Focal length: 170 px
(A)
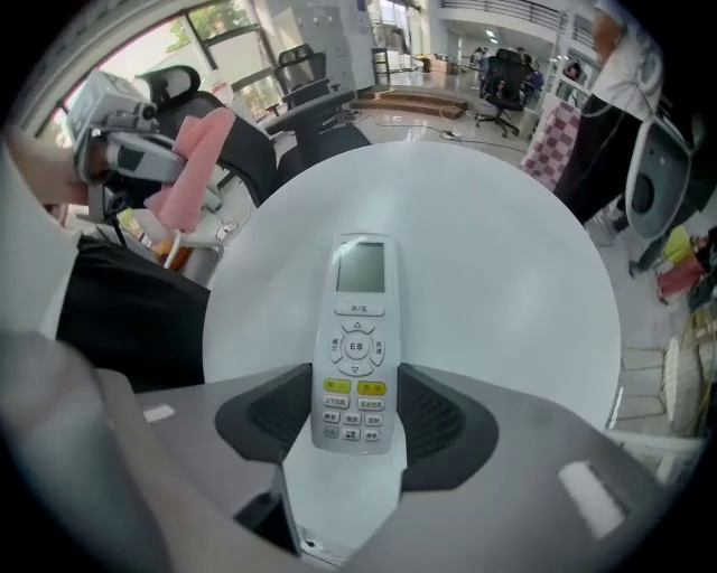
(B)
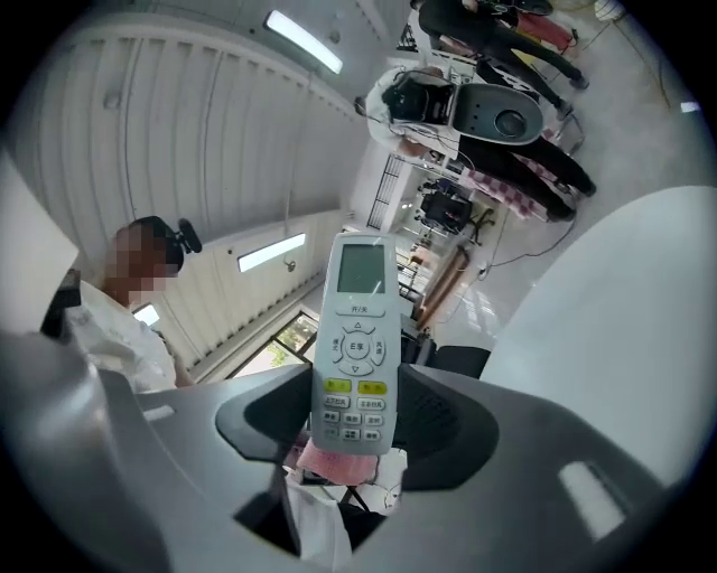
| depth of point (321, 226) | 3.543 m. |
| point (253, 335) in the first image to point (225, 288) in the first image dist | 0.077 m. |
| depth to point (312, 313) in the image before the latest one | 0.140 m. |
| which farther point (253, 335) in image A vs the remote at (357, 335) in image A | Point (253, 335) in image A. |
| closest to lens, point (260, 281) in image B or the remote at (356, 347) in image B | The remote at (356, 347) in image B. |
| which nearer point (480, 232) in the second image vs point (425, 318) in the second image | Point (480, 232) in the second image. |
